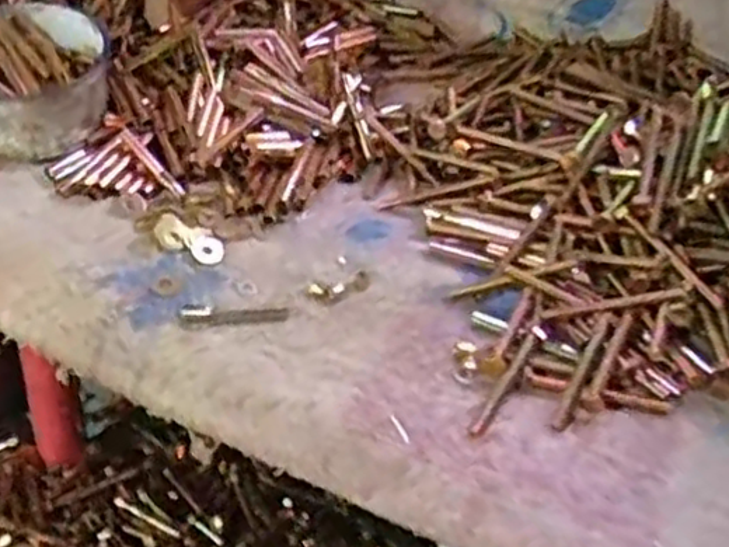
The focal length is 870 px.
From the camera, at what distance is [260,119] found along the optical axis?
82.7cm

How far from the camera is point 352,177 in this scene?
32.71 inches

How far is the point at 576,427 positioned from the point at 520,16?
0.61 meters

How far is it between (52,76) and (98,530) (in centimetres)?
49.5

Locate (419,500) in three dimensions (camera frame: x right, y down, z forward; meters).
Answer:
(0.034, 0.146, 0.576)

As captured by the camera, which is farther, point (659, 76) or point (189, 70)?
point (659, 76)

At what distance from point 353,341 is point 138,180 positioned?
26.4cm

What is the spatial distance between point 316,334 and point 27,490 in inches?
19.39

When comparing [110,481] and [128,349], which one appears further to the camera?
[110,481]

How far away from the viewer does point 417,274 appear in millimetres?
740

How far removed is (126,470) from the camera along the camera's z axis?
1.02 meters

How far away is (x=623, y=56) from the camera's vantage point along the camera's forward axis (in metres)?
0.95

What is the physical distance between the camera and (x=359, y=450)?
0.60 meters

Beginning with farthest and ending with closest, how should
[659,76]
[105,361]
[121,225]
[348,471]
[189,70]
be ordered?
[659,76] → [189,70] → [121,225] → [105,361] → [348,471]

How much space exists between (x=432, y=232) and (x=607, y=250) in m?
0.14

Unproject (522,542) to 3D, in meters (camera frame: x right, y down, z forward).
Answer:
(0.094, 0.163, 0.551)

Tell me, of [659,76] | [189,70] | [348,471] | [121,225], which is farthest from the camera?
[659,76]

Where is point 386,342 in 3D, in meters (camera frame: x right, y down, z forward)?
(0.015, 0.053, 0.674)

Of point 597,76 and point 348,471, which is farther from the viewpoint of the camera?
point 597,76

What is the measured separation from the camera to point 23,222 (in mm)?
723

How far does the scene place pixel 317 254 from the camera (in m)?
0.74

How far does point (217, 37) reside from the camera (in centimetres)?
88.3

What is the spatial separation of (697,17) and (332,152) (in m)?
0.45
